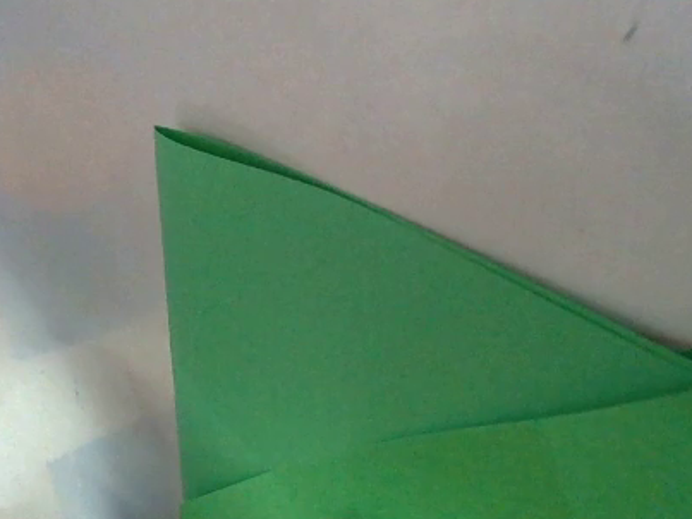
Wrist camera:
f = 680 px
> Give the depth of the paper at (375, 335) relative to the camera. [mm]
77 mm
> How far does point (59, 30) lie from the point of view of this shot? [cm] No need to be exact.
12 cm
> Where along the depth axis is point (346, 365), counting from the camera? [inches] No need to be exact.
3 in
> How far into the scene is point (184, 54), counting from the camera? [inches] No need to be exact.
4 in
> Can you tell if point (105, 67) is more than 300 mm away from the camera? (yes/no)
No
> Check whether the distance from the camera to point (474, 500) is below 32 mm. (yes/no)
No
